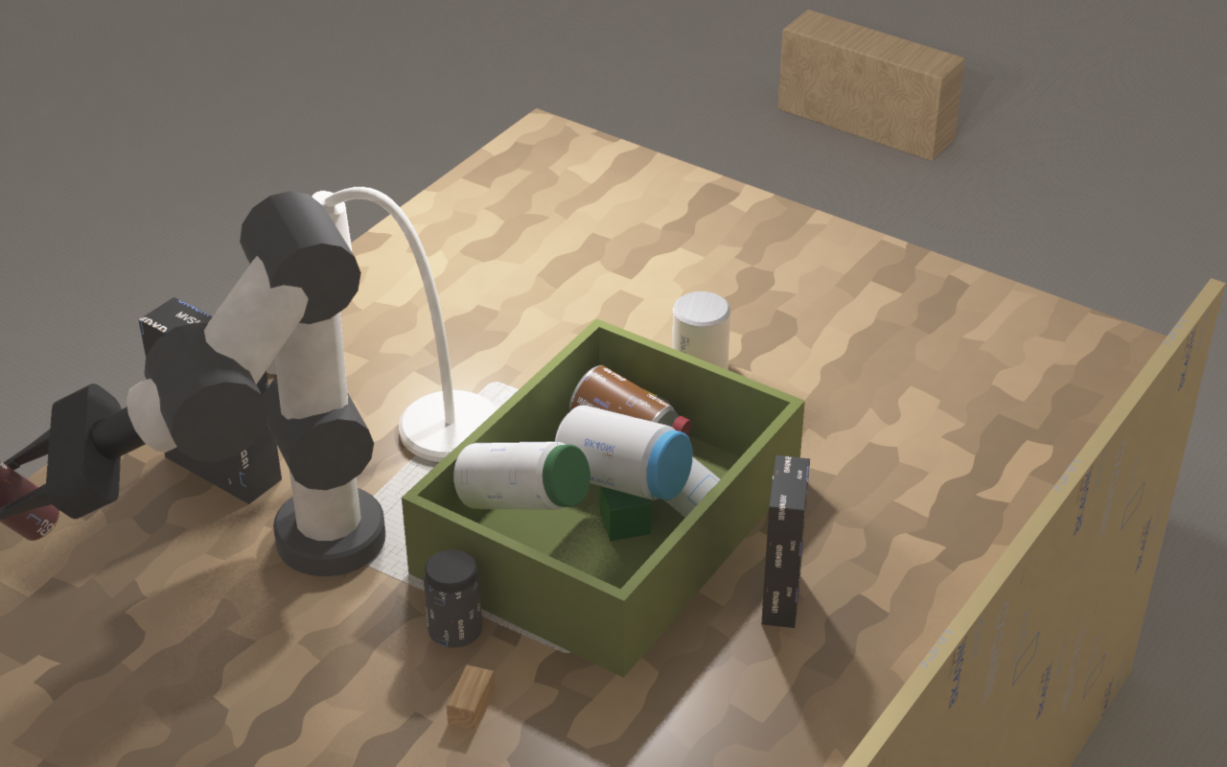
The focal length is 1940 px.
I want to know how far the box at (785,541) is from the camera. 2.11 m
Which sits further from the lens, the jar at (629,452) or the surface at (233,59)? The surface at (233,59)
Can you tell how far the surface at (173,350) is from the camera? 1.96 m
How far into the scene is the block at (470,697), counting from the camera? 2.08 m
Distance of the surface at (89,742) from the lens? 2.07 m
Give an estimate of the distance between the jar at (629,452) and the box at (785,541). 0.21 m
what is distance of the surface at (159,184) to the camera 4.08 m
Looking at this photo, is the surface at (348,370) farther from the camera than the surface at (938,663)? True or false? True
